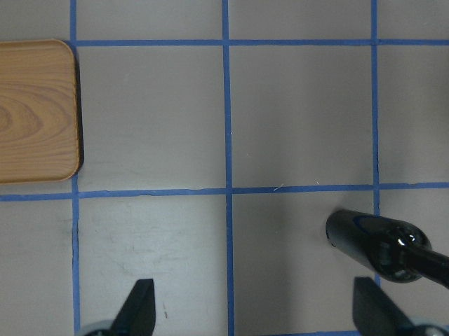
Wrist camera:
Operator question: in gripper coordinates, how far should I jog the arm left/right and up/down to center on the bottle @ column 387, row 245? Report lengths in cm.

16.7 cm right / 4.9 cm down

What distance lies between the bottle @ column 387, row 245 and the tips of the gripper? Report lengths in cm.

26.3 cm

